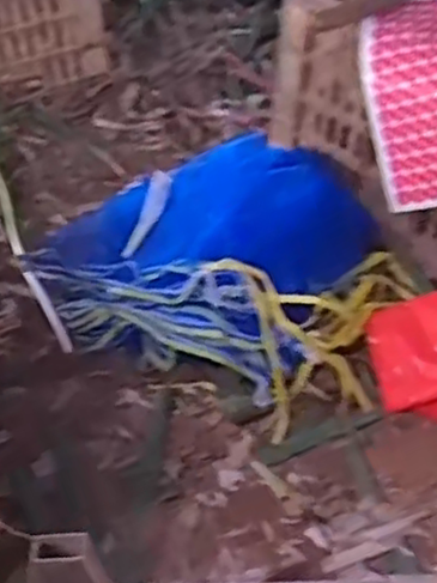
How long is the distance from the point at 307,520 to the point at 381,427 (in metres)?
0.170

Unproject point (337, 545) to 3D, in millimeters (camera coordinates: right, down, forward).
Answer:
(139, 296, 936)

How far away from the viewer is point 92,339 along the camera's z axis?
3.748 ft

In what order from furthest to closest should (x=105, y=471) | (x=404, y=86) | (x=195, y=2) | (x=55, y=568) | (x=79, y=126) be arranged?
(x=195, y=2) > (x=79, y=126) > (x=404, y=86) > (x=105, y=471) > (x=55, y=568)

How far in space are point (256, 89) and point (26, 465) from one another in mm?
844

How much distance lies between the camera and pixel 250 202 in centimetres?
114.3

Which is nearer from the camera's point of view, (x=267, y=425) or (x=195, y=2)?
(x=267, y=425)

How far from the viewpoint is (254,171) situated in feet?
3.958

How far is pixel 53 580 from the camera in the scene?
1.920 ft

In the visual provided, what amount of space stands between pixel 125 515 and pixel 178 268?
34.7cm

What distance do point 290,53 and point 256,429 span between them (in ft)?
1.844

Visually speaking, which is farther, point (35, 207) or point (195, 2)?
point (195, 2)

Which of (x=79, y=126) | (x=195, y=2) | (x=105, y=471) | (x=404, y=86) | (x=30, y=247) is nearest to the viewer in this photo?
(x=105, y=471)

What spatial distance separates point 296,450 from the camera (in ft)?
3.448

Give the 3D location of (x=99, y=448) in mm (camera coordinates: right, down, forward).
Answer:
(-151, 200, 1015)

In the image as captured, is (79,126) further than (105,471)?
Yes

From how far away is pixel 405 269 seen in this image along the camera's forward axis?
3.930 ft

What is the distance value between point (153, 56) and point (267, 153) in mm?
517

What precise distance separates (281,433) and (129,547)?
0.838 feet

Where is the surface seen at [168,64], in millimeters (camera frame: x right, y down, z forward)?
(-100, -426, 1631)

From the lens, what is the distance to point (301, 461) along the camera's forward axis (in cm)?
104.5

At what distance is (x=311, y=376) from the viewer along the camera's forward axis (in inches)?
42.86

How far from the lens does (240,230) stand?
3.660 ft
